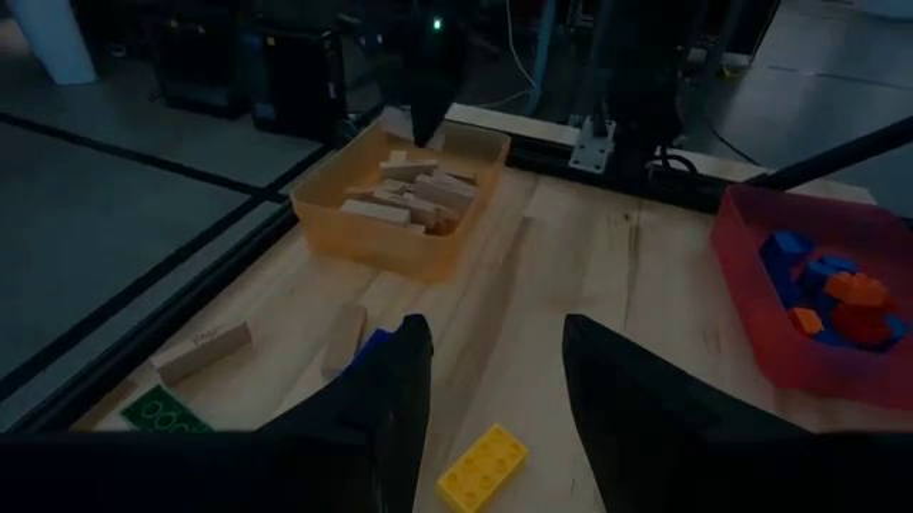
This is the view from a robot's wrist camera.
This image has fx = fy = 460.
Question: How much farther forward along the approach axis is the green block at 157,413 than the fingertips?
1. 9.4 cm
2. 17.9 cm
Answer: 2.

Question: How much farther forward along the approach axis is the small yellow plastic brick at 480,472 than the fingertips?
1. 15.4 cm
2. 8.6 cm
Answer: 1.

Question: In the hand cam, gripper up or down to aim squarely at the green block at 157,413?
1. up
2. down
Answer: 2.

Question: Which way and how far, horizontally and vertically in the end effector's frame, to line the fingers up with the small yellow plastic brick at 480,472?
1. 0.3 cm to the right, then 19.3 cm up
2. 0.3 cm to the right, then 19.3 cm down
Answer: 2.

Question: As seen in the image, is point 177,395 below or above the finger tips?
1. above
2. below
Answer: 2.

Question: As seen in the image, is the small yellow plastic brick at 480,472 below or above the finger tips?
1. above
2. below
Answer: 2.

